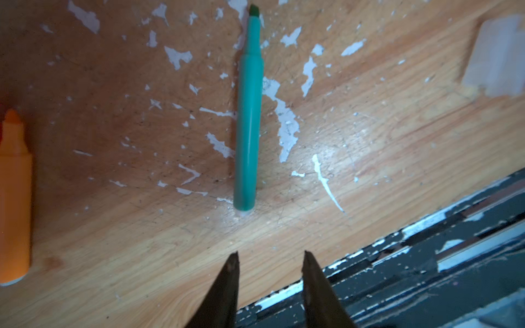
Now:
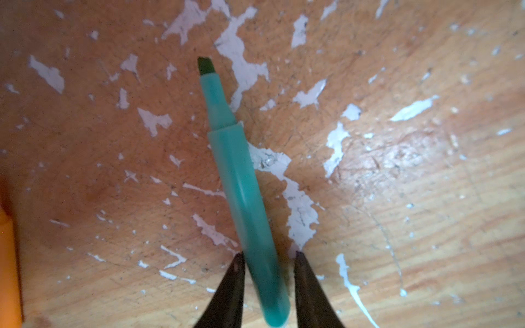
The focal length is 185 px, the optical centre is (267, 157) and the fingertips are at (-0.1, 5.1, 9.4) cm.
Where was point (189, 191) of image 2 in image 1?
[205, 113]
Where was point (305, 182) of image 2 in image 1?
[289, 101]
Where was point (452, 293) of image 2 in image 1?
[384, 175]
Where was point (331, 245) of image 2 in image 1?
[308, 148]
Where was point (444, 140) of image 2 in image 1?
[371, 68]
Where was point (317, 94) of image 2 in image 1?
[296, 37]
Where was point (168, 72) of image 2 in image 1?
[190, 18]
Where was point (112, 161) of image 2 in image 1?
[139, 91]
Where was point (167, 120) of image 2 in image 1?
[188, 56]
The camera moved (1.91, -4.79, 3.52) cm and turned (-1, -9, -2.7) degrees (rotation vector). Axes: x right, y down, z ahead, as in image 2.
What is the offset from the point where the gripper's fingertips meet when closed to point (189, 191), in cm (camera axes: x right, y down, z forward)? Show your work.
Match in image 1: (205, 113)
Lens distortion: small
Corrected for the turn = (205, 113) rotated by (1, 9, 2.7) degrees = (238, 109)
Parallax in y = 109 − 191 = -82 px
Pixels from centre = 109 − 157 = -48 px
Depth = (focal length × move down − pixels from centre × move ahead) / parallax = (185 × (-4.79) − (-48) × 3.52) / (-82) = (-886.15 − (-168.96)) / (-82) = -717.19 / (-82) = 8.7 cm
Right of the camera = (x − centre x) × depth / focal length = (189 − 267) × 8.7 / 185 = -3.7 cm
Down from the camera = (y − centre y) × depth / focal length = (191 − 157) × 8.7 / 185 = 1.6 cm
From the fingertips = (right, down, depth) − fingertips = (-3.7, 1.6, 8.7) − (-0.1, 5.1, 9.4) = (-3.6, -3.5, -0.7) cm
Between the fingers? no
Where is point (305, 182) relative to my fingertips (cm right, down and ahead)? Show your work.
Match in image 1: (289, 101)
Lens distortion: small
Corrected for the turn = (289, 101) rotated by (1, 9, 2.7) degrees = (322, 97)
Parallax in y = 97 − 182 = -85 px
Pixels from centre = 97 − 157 = -60 px
Depth = (focal length × move down − pixels from centre × move ahead) / parallax = (185 × (-4.79) − (-60) × 3.52) / (-85) = (-886.15 − (-211.2)) / (-85) = -674.95 / (-85) = 7.9 cm
Right of the camera = (x − centre x) × depth / focal length = (305 − 267) × 7.9 / 185 = 1.6 cm
Down from the camera = (y − centre y) × depth / focal length = (182 − 157) × 7.9 / 185 = 1.1 cm
From the fingertips = (right, down, depth) − fingertips = (1.6, 1.1, 7.9) − (-0.1, 5.1, 9.4) = (1.7, -4.0, -1.5) cm
Between the fingers? no
